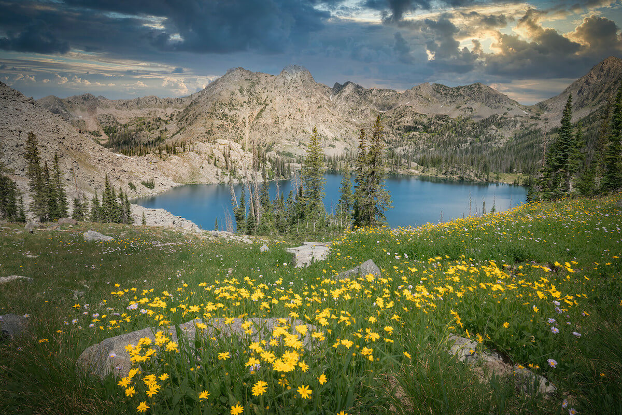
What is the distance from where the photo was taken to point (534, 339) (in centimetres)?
343

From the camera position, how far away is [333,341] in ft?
10.2

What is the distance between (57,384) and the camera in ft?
8.67

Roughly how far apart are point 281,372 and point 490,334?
3215mm

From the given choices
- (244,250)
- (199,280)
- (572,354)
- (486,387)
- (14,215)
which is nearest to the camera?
(486,387)

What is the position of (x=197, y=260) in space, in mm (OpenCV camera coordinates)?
(-5668, 2659, 12609)

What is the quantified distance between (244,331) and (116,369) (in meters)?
1.39

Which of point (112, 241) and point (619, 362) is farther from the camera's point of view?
point (112, 241)

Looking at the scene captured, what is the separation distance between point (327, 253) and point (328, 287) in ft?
17.8

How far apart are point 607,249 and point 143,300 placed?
1213cm

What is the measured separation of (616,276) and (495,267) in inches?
101

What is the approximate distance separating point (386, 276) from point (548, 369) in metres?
3.65

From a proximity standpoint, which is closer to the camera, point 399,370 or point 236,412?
point 236,412

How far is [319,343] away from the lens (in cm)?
315

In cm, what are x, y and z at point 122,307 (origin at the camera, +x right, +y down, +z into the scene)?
(-408, 216, 544)

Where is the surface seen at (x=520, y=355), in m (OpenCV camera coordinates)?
(2.82, 1.98, 3.39)

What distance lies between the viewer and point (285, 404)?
225 cm

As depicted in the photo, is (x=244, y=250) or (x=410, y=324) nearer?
(x=410, y=324)

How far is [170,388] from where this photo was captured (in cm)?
244

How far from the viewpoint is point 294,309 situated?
4289 mm

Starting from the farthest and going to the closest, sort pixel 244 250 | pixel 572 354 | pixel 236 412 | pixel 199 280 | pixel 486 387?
1. pixel 244 250
2. pixel 199 280
3. pixel 572 354
4. pixel 486 387
5. pixel 236 412

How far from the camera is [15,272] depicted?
989 cm

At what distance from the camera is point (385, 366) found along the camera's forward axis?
8.83 feet
